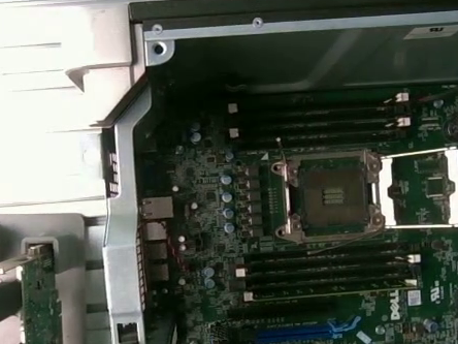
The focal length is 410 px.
Is the CPU socket @ [328, 189] small enough across to fit a 4 centimetres opening?

No

Camera-to-motherboard @ [317, 225] range (cm)? A rough figure will do. Say it as you would aloud.

Thirty-five centimetres

Along the viewing direction, how far away is the CPU socket @ [328, 189] (cm)? A rough figure will do. Say it as you would aloud.

Thirty-five centimetres

